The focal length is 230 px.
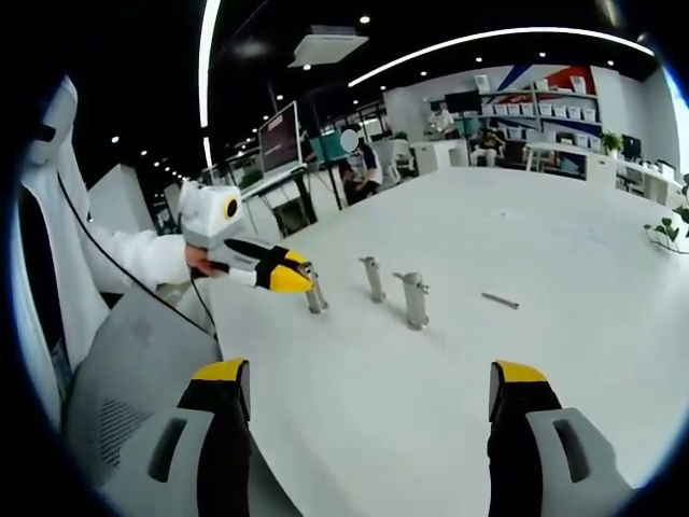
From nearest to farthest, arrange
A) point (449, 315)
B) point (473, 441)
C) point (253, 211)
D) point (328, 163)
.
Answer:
point (473, 441) < point (449, 315) < point (253, 211) < point (328, 163)

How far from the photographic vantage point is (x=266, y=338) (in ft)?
0.946

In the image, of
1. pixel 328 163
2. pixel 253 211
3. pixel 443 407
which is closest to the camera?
pixel 443 407

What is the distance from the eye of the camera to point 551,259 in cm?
26.5

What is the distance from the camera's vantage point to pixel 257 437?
0.158 m

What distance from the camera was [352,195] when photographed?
2394mm

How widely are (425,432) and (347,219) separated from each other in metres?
0.580

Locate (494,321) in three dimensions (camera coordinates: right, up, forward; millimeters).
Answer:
(152, -65, 216)

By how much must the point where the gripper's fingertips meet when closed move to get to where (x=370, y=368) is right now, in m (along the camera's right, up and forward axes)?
(0.009, -0.045, 0.088)

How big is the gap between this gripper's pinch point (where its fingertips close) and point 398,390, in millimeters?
87

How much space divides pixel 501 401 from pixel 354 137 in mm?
2121

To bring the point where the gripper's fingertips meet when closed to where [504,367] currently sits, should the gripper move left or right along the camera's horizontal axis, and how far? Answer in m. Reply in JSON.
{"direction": "right", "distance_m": 0.067}

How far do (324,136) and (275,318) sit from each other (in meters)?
1.885

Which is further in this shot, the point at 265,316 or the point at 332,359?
the point at 265,316

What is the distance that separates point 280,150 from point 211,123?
4.355 metres

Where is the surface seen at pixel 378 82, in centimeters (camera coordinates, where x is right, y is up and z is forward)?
(50.9, 457.9, 442.1)

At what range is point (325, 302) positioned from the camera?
1.035 feet

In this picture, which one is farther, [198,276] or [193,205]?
[198,276]

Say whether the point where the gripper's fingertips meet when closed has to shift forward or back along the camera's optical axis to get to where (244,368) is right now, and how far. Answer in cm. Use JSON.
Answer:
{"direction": "back", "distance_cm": 3.2}

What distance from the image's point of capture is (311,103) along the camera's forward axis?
171.3cm

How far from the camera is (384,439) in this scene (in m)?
0.144

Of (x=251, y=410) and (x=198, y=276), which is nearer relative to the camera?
(x=251, y=410)

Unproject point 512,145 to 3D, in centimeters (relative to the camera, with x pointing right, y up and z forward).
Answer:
(292.3, 222.1, 315.3)

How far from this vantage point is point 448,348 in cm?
20.9

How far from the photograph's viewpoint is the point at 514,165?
126.76 inches

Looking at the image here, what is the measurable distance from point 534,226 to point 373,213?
42.1cm

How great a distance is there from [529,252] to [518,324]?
16.7 cm
